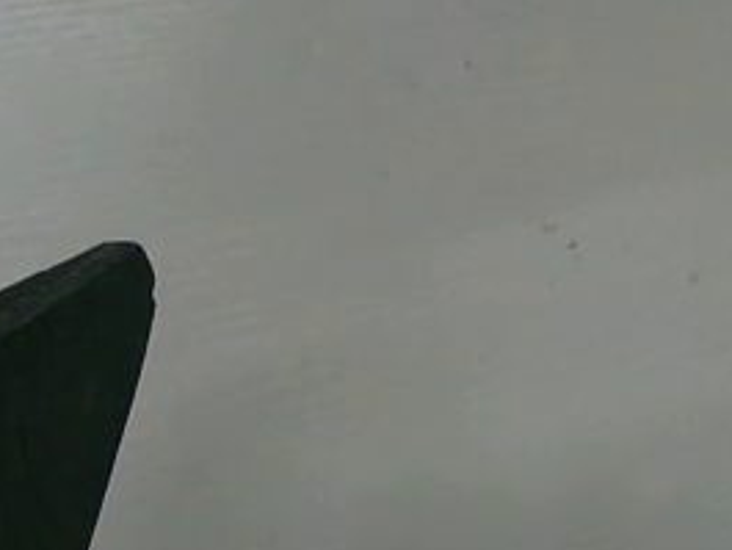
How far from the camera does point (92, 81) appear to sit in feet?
0.846

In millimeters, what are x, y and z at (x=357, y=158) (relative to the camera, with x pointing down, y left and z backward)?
(-29, 2, -268)

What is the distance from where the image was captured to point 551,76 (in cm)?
27.4

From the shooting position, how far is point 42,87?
25.6cm

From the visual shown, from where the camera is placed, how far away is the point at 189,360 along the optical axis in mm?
264

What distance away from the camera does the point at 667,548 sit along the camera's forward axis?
28.4 centimetres

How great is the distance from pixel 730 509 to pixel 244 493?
0.127m

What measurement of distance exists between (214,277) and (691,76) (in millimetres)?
135

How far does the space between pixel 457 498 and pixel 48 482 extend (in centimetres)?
16.2

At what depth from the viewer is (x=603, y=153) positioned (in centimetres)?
27.7

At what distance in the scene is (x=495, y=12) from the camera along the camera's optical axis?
0.271m

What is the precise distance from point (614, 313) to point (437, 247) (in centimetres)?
5.0

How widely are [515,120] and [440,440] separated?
82 millimetres

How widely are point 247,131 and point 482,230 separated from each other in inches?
2.48

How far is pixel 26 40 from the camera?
25.5 centimetres

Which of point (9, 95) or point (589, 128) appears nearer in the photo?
point (9, 95)

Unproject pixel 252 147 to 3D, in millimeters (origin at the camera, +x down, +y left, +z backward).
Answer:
(-31, 27, -264)

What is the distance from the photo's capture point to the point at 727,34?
0.281 meters

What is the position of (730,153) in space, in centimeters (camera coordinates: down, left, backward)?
(-3.3, -9.9, -28.3)
